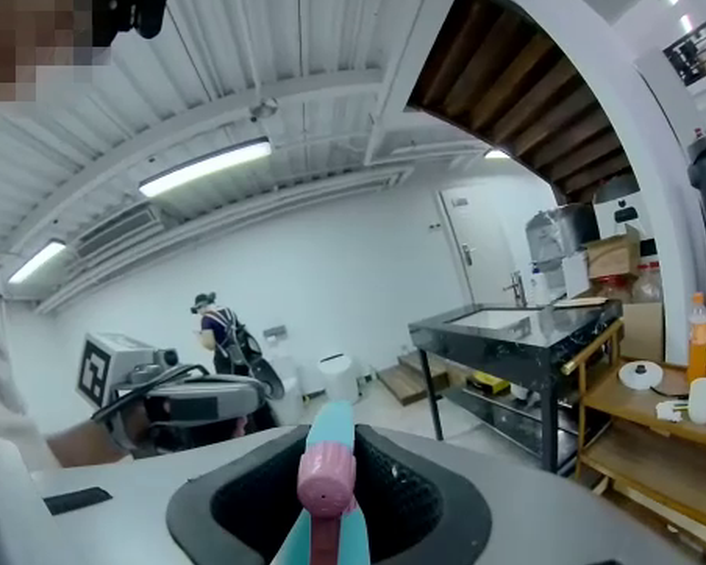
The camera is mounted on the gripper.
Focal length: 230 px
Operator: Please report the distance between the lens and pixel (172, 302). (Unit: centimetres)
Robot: Approx. 265.9 centimetres.
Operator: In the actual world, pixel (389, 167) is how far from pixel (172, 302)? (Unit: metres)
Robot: Approx. 3.346 metres.
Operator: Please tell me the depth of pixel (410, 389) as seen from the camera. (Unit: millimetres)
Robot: Approx. 2143 millimetres.
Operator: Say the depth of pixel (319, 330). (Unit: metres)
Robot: Approx. 2.932 metres.
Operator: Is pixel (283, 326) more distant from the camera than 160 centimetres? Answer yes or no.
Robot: Yes.
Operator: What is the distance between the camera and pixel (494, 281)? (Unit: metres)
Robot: Approx. 3.382 metres.
